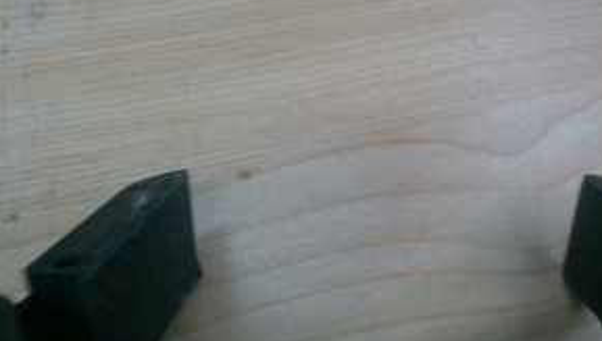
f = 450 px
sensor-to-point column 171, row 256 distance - 8 cm
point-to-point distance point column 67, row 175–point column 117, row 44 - 4 cm
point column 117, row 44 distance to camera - 14 cm
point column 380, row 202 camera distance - 11 cm
